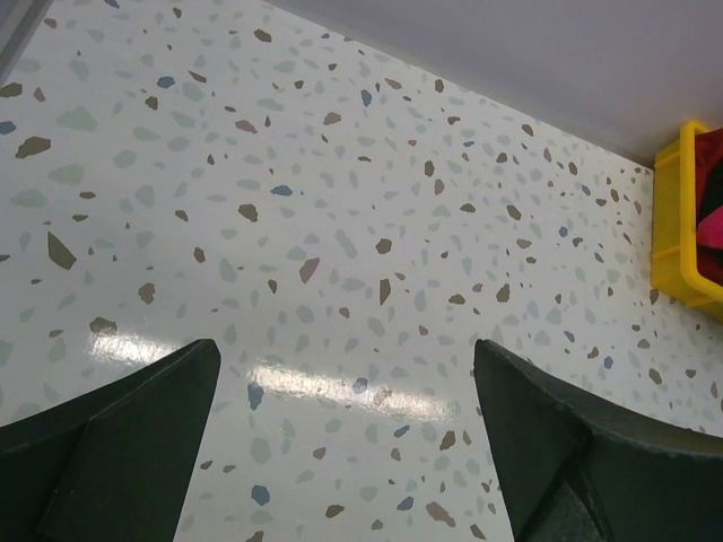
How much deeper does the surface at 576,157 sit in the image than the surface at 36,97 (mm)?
214 mm

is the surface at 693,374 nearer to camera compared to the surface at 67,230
No

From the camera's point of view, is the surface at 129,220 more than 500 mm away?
No

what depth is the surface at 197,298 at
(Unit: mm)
354 mm

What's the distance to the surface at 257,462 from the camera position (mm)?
334 mm

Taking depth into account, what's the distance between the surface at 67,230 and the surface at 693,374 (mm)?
672 mm

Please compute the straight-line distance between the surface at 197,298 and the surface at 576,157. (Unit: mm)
494 mm

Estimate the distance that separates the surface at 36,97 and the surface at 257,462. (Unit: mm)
344 mm

